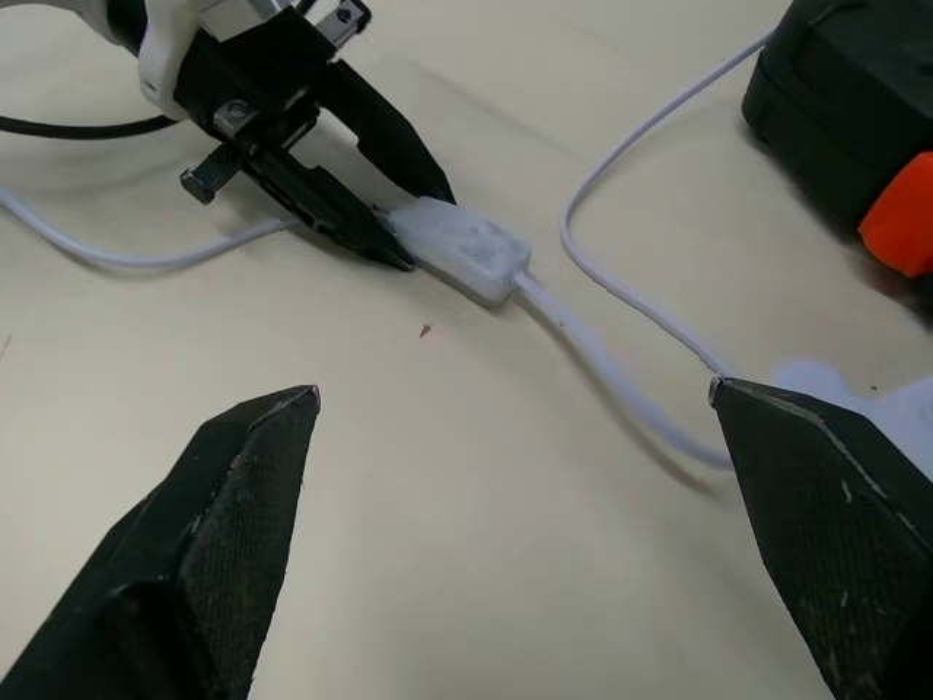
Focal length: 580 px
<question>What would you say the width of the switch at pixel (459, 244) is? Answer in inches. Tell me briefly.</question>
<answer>Measured across, the switch at pixel (459, 244) comes to 1.2 inches.</answer>
